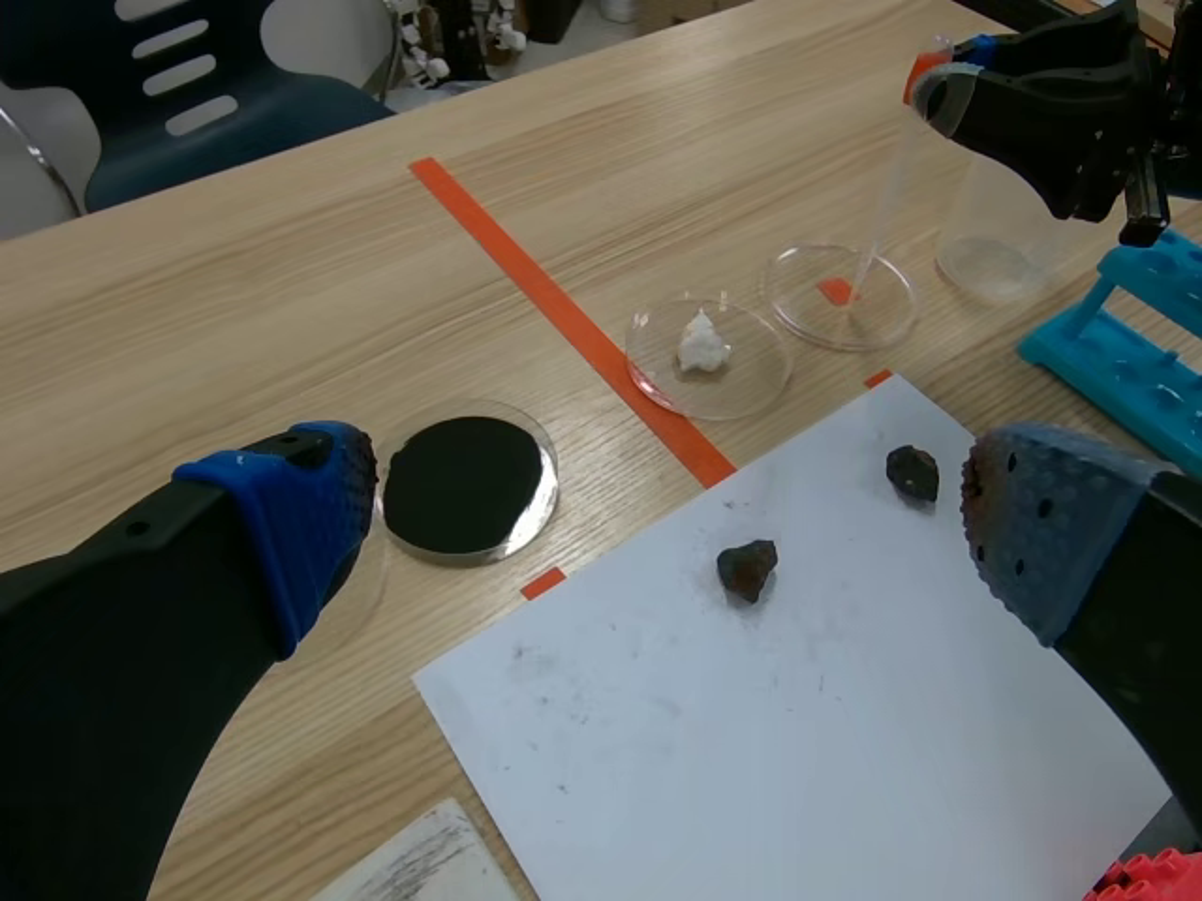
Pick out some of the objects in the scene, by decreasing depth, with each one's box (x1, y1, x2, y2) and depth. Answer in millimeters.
dark blue chair: [0, 0, 391, 210]; 865 mm
clear petri dish: [761, 244, 918, 351]; 450 mm
clear plastic cup: [935, 156, 1074, 304]; 419 mm
clear petri dish: [625, 291, 793, 420]; 409 mm
white lump: [678, 310, 731, 372]; 398 mm
blue test tube rack: [1020, 231, 1202, 479]; 389 mm
clear petri dish: [376, 400, 560, 567]; 355 mm
dark brown rock: [886, 445, 939, 503]; 351 mm
dark brown rock: [717, 541, 778, 603]; 319 mm
clear petri dish: [278, 514, 389, 672]; 317 mm
white paper sheet: [415, 377, 1168, 901]; 306 mm

